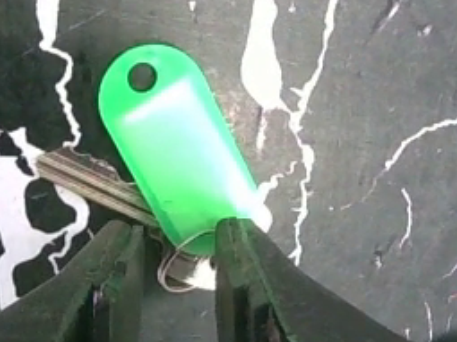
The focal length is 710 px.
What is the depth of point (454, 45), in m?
0.16
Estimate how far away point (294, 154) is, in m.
0.16
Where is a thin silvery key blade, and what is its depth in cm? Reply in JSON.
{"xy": [92, 178], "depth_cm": 14.6}
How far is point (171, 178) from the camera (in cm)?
14.6
